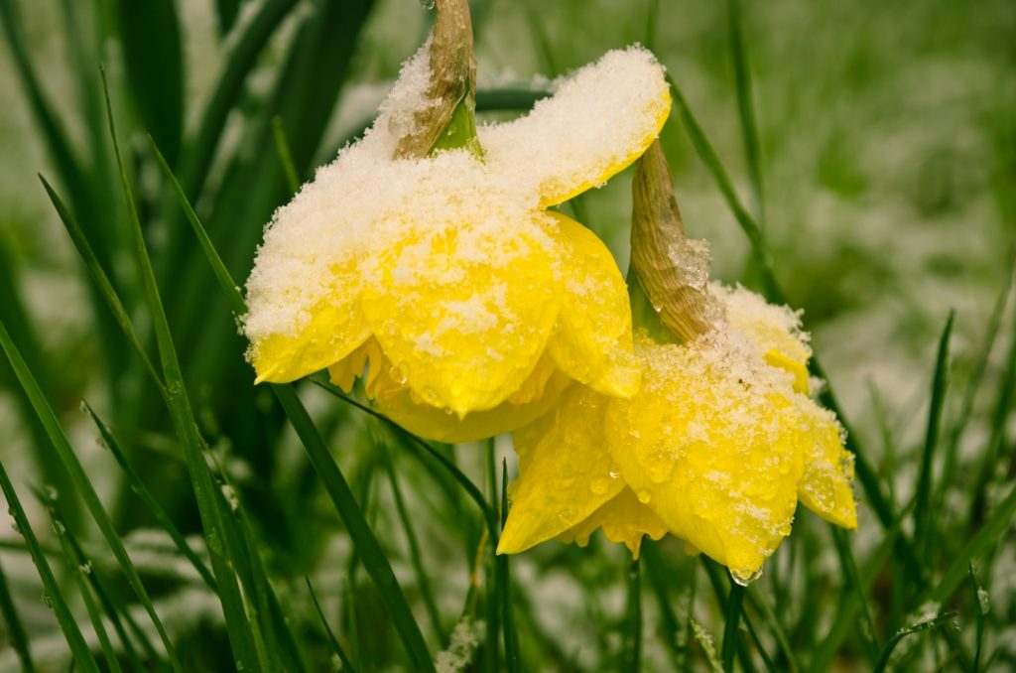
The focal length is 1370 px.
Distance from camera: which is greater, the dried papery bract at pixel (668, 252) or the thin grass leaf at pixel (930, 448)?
The thin grass leaf is further away.
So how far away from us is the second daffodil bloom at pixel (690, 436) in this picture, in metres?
It's 0.224 metres away.
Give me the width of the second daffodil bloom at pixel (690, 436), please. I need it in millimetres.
Roughly 70 millimetres.
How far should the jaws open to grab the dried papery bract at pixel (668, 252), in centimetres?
About 1.3 centimetres, judging by the image.
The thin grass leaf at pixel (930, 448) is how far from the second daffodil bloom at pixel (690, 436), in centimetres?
They're about 8.6 centimetres apart.
